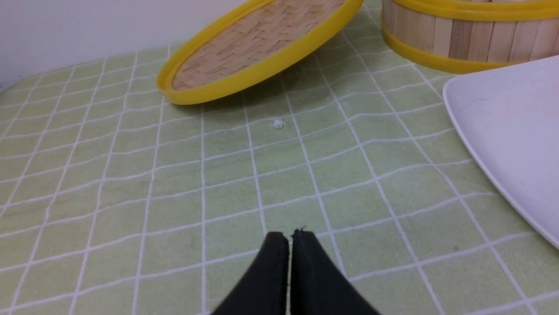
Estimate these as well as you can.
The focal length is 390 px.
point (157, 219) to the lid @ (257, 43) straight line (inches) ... 10.9
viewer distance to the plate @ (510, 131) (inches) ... 12.9
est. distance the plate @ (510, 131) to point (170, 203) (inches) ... 11.5
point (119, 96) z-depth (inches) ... 19.5
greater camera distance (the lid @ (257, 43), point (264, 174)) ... lid @ (257, 43)
